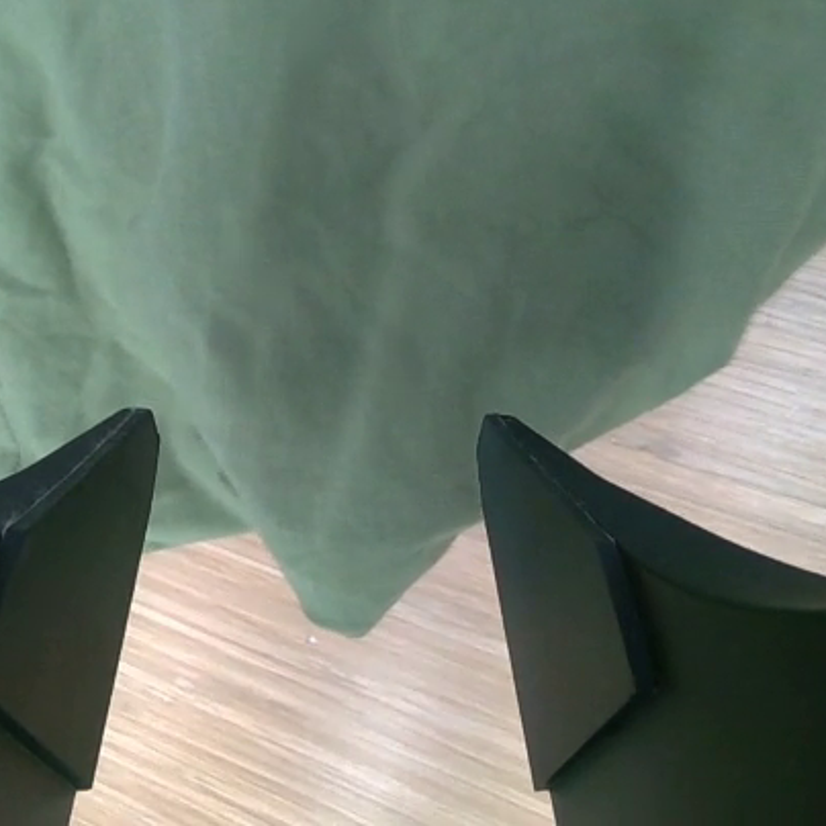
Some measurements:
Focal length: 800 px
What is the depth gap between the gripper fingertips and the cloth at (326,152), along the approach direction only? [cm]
5.1 cm in the pointing direction.
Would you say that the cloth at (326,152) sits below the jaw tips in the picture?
No.
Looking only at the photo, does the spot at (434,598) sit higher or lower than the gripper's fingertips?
In the photo, the spot at (434,598) appears lower than the gripper's fingertips.
